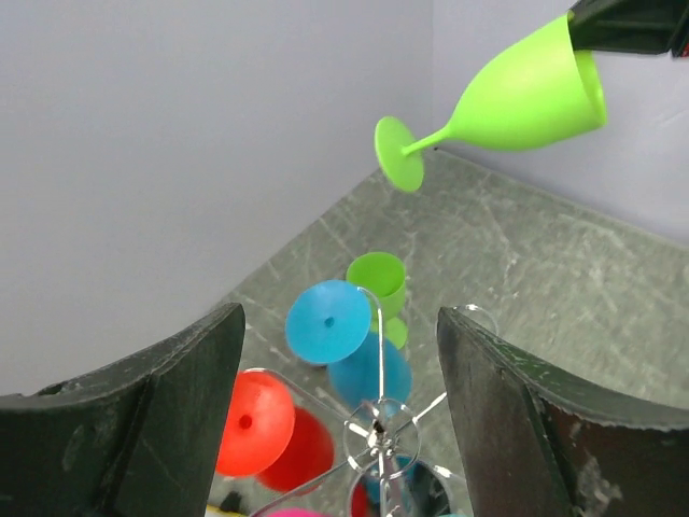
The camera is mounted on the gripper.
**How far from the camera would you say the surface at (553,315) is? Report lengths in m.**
0.690m.

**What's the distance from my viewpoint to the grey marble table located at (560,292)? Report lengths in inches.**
28.2in.

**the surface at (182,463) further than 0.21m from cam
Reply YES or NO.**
NO.

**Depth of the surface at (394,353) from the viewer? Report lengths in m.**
0.435m.

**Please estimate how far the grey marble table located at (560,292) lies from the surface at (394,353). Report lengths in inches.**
16.8in.

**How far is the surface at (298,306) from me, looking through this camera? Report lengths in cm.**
36.5cm.

